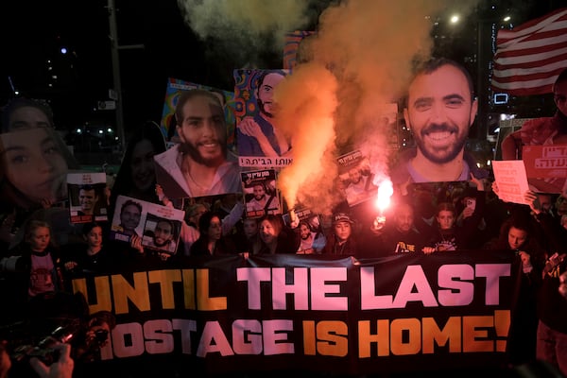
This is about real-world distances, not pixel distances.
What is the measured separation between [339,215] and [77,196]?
10.4 feet

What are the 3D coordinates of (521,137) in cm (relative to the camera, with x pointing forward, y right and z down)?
(523, 320, -69)

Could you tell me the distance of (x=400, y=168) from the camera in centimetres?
523

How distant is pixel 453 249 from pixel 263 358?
8.02 feet

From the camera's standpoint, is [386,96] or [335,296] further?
[386,96]

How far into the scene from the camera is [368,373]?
3906 millimetres

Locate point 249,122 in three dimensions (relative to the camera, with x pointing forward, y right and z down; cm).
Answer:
(514, -46, -88)

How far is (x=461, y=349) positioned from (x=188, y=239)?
3.39 m

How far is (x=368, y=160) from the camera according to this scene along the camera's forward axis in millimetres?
4879

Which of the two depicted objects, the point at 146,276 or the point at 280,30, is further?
the point at 280,30

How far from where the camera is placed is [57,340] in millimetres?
2877

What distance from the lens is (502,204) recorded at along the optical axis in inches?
225

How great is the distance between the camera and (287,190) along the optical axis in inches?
207

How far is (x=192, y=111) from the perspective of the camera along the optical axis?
526cm

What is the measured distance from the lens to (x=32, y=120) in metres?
5.17

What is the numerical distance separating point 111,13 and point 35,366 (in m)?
8.01

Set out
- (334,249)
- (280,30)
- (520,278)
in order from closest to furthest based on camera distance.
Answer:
(520,278) < (334,249) < (280,30)

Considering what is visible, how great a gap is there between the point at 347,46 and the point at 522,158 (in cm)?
275

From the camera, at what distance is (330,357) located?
3.91m

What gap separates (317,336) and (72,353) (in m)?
2.19

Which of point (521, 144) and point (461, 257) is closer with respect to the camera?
point (461, 257)

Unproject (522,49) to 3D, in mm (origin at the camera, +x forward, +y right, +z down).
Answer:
(5152, 3158, -1845)

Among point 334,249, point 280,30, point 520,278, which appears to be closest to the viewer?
point 520,278
